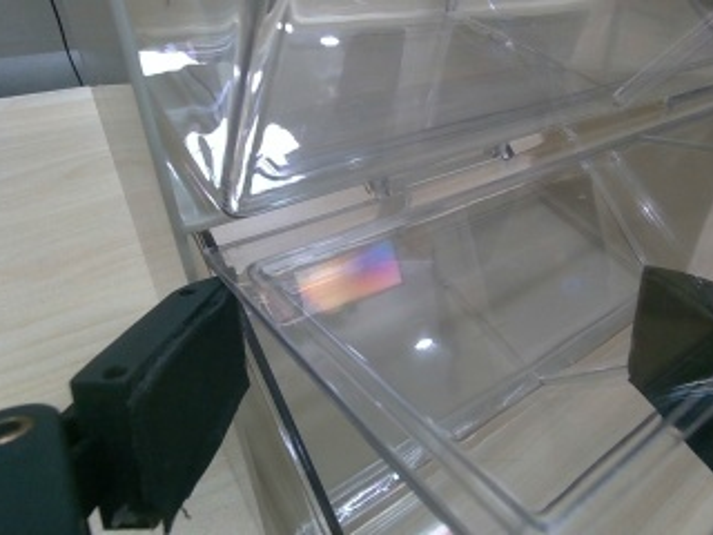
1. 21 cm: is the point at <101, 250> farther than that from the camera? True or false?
true
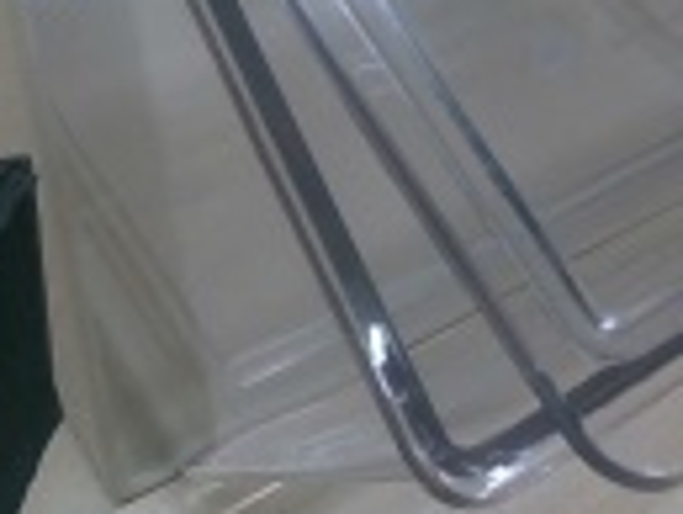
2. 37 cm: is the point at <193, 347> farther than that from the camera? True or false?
false
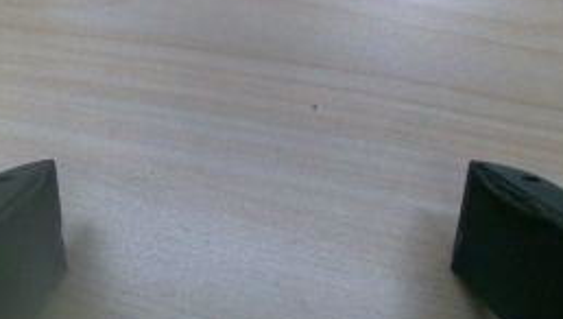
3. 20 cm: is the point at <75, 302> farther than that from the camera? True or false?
false
